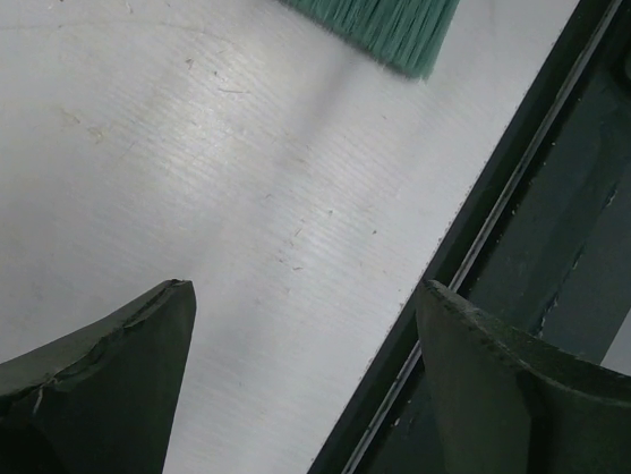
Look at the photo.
If I'm looking through this camera, how far away is the black base rail near column 523, row 205 (cm)?
=> 31.8 cm
Checking: how far is the spot at column 258, row 35 from my camera right now (cm)?
=> 24.7 cm
How far back from the lens is the spot at column 559, row 268 (cm)?
=> 33.2 cm
Give the depth of the spot at column 291, row 256 relative to the camera. Report lengths in cm.
=> 26.5 cm
Report the depth value at the spot at column 94, row 244. Report lengths in cm.
=> 23.2 cm
